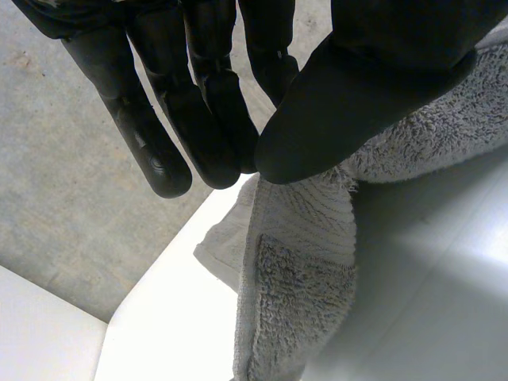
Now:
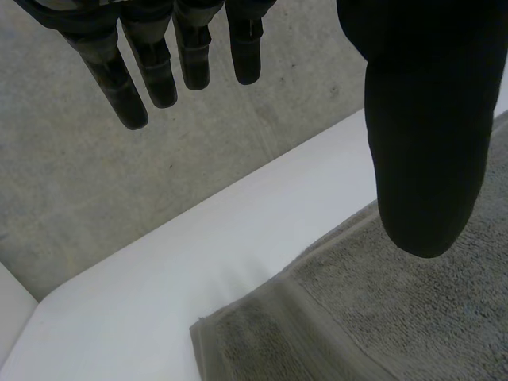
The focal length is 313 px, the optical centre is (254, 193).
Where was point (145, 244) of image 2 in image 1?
[181, 239]
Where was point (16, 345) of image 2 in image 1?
[99, 364]
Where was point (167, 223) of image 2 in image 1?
[194, 214]
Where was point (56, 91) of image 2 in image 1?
[46, 127]
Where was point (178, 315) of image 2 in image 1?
[224, 288]
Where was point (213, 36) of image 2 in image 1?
hidden
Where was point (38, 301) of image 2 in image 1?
[107, 322]
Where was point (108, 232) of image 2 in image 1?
[144, 241]
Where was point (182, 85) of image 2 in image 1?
hidden
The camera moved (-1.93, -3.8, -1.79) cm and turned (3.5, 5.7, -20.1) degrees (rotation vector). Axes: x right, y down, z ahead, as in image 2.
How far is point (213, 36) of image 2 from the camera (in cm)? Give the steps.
Same point in image 1: hidden, so can't triangulate
Depth ~ 62.7 cm
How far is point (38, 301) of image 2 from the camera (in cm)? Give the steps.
Same point in image 1: (107, 322)
Lens distortion: small
With the camera's turn undone = (107, 322) rotated by (-3.5, -5.7, 20.1) degrees = (21, 284)
Parallax in x = 21 - 38 = -17 px
Pixels from centre = 21 - 254 = -233 px
Depth = (focal length * move right - pixels from centre * move ahead) / parallax = (313 * (-1.93) - (-233) * (-1.79)) / (-17) = (-604.09 - 417.07) / (-17) = -1021.16 / (-17) = 60.1 cm
